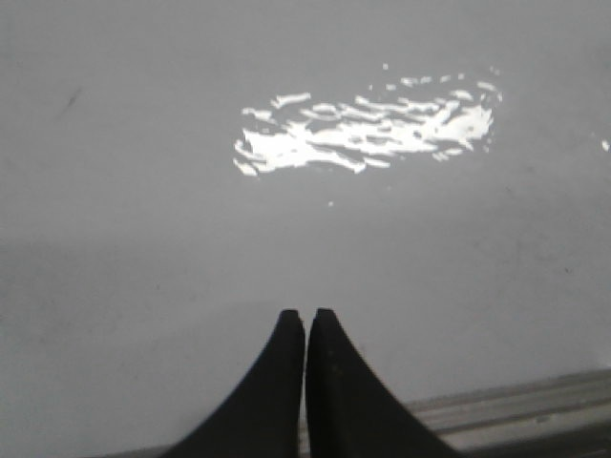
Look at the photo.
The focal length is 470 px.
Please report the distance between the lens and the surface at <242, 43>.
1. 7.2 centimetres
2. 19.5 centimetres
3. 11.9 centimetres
2
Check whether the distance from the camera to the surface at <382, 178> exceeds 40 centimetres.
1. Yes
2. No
2
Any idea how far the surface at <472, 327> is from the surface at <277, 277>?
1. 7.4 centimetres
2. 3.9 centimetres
1
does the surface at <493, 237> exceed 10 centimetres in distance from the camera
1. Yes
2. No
1
